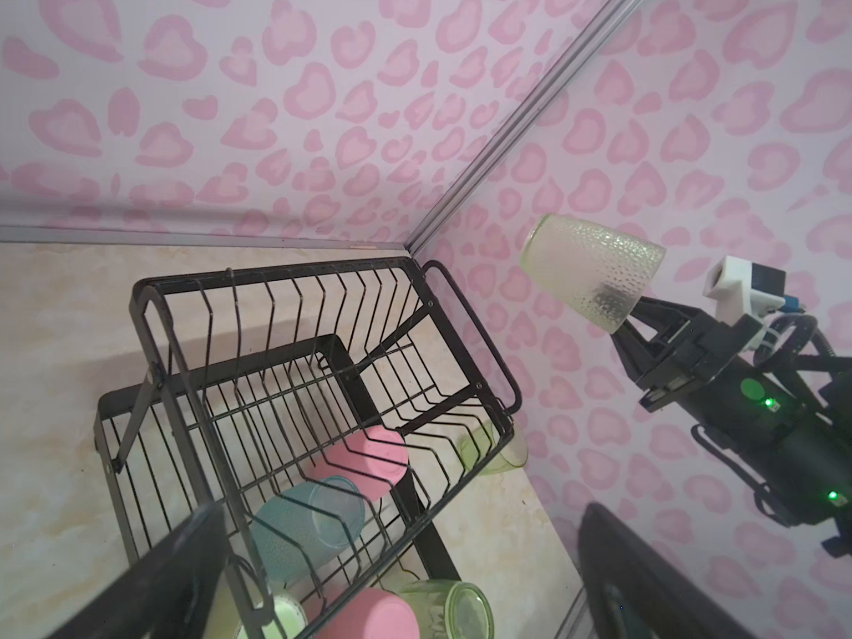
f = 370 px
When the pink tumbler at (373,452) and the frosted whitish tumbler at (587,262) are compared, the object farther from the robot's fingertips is the pink tumbler.
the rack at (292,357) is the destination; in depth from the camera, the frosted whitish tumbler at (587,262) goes farther
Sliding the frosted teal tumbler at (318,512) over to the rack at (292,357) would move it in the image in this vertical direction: up.
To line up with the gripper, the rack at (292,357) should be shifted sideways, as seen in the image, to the right.
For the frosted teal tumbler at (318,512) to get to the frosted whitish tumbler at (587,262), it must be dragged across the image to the right.
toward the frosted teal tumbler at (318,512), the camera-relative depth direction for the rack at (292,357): closer
